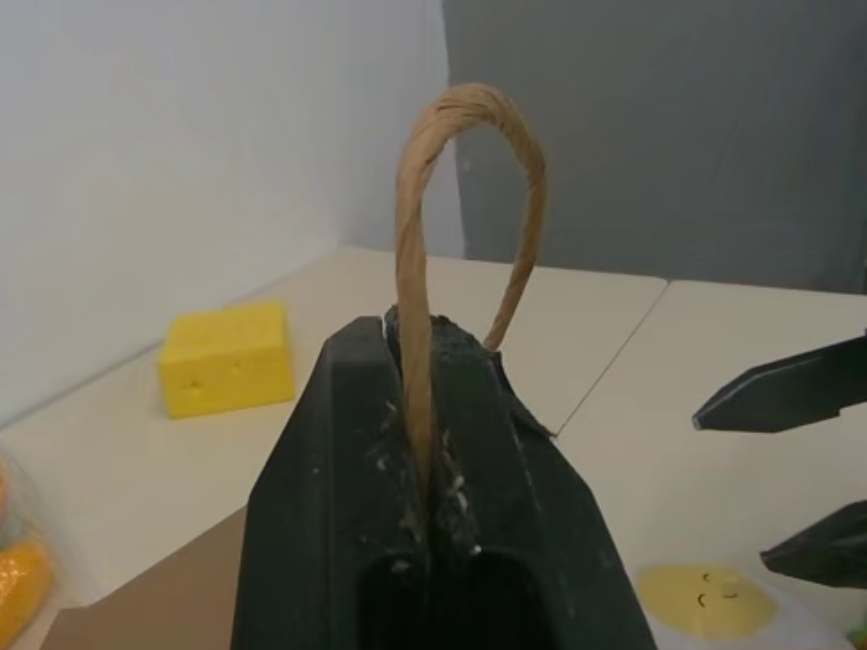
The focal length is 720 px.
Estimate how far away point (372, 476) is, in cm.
6.1
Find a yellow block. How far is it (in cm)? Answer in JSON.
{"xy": [223, 360], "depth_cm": 53.4}
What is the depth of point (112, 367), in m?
0.653
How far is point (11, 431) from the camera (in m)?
0.574
